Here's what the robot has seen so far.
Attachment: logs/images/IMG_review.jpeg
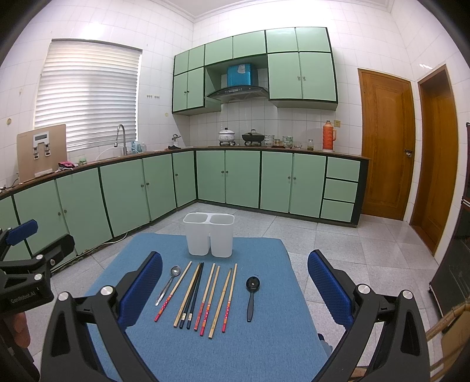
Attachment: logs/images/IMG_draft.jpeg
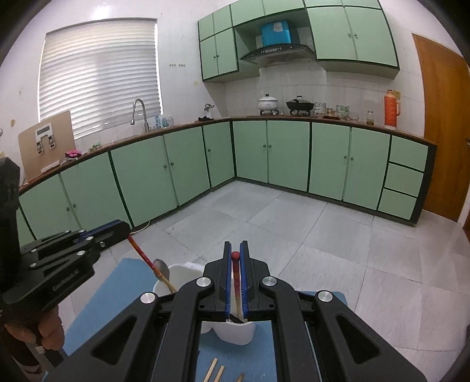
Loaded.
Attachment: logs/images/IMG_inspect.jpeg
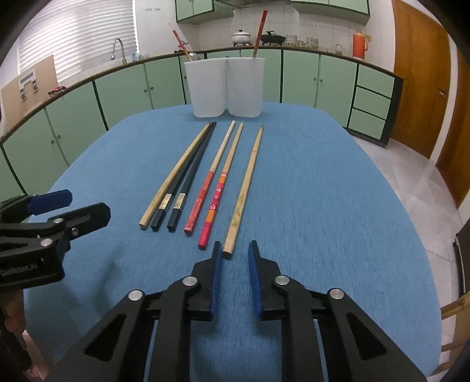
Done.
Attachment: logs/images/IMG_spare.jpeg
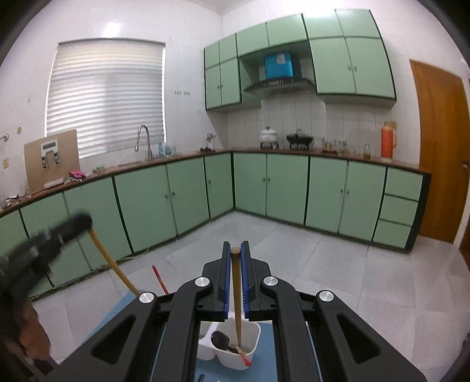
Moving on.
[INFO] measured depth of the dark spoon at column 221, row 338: 230 mm.
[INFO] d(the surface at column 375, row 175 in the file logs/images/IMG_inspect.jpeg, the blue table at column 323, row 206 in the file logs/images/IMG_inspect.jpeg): 117 mm.
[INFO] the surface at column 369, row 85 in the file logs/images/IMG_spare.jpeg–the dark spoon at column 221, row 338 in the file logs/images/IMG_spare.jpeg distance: 1862 mm.
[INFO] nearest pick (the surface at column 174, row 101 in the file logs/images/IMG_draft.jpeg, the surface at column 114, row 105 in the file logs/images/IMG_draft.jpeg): The surface at column 114, row 105 in the file logs/images/IMG_draft.jpeg.
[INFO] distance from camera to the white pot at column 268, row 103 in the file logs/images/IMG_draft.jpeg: 1785 mm.
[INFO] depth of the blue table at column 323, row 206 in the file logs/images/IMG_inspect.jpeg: 156 mm.
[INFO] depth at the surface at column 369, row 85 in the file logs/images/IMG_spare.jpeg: 991 mm.
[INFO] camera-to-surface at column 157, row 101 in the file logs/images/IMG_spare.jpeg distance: 1770 mm.
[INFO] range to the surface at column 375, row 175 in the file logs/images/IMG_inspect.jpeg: 189 mm.
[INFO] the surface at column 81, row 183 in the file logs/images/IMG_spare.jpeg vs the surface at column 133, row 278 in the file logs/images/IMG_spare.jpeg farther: The surface at column 133, row 278 in the file logs/images/IMG_spare.jpeg.
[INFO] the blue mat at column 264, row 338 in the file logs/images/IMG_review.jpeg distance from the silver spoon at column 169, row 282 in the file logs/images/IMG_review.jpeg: 285 mm.
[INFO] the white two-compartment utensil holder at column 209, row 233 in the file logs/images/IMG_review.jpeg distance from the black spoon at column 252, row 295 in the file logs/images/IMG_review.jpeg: 227 mm.
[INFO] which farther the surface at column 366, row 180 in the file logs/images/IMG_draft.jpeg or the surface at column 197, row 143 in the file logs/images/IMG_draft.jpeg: The surface at column 197, row 143 in the file logs/images/IMG_draft.jpeg.
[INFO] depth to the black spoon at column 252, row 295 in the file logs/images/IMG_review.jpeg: 392 mm.
